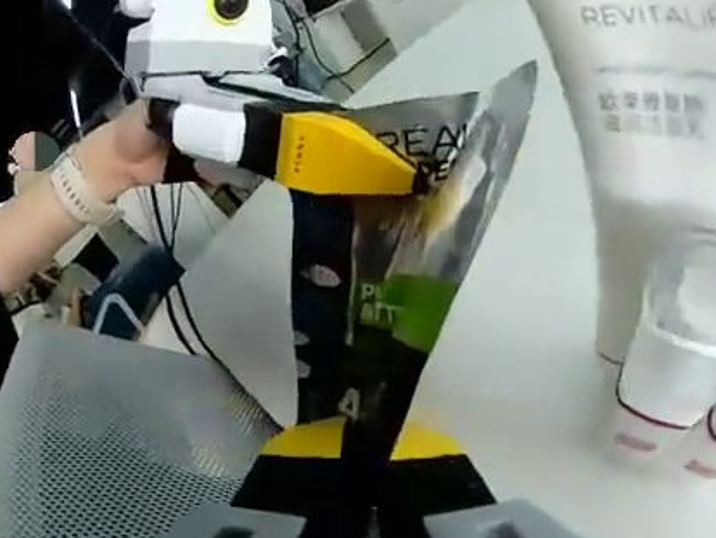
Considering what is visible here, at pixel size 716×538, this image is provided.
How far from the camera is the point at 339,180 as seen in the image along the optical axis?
11.9cm

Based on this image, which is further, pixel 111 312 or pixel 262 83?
pixel 111 312

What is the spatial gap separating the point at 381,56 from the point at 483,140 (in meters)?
3.68

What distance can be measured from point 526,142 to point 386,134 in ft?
0.70

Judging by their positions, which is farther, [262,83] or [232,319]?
[232,319]

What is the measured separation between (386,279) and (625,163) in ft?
0.27

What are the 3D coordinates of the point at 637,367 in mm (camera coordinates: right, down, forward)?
(61, 22, 61)

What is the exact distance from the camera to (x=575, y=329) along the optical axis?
0.16 m

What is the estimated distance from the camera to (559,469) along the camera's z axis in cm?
12.6

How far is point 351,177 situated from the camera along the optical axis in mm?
117

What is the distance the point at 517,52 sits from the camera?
39.4cm

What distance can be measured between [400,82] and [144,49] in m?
0.45

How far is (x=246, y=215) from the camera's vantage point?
457 millimetres

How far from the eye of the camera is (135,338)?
1.23 m

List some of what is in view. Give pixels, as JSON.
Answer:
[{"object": "Revitalift tube", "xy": [666, 51]}, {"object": "thin dark sachet", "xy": [393, 275]}]

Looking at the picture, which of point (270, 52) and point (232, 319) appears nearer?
point (270, 52)

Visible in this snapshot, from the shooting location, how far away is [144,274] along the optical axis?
1328 mm

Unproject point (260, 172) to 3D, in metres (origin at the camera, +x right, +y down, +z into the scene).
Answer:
(-0.036, -0.035, 0.127)
